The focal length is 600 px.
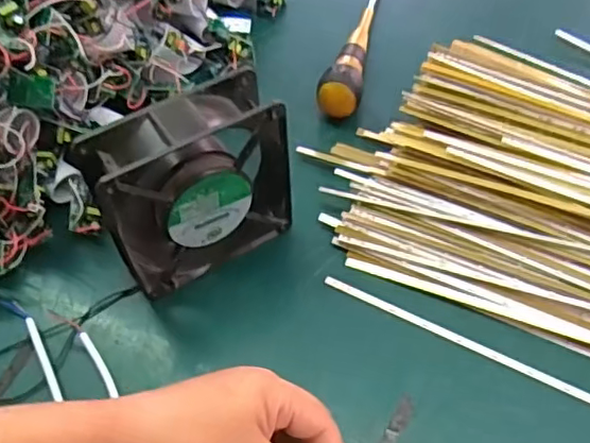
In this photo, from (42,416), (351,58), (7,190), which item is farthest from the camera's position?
(351,58)

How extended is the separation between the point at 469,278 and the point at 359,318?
0.082 metres

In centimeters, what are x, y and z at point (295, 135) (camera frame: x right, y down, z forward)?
(0.2, -6.8, 53.4)

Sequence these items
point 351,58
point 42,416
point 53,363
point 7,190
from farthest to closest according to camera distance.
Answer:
point 351,58, point 7,190, point 53,363, point 42,416

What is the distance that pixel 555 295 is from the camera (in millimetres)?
401

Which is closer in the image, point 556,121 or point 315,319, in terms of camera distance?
point 315,319

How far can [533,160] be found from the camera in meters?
0.438

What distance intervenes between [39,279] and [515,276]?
338 millimetres

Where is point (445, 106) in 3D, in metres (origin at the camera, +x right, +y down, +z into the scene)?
(0.117, -0.084, 0.483)

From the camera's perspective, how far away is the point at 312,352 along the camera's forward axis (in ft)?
1.313

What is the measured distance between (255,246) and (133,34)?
20.5 cm

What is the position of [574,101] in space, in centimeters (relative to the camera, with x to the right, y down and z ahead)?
(21.4, -8.7, 47.5)

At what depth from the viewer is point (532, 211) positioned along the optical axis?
0.430 meters

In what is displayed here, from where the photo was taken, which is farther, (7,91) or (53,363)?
(7,91)

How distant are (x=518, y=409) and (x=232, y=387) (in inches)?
7.81

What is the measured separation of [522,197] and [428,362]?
0.464ft

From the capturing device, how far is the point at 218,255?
0.439 meters

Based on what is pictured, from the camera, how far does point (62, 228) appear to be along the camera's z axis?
0.466 m

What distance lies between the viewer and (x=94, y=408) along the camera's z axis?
0.253m

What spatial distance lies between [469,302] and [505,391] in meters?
0.067

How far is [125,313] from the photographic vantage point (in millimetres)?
418

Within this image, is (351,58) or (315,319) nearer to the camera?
(315,319)

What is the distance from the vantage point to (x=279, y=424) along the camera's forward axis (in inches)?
11.32
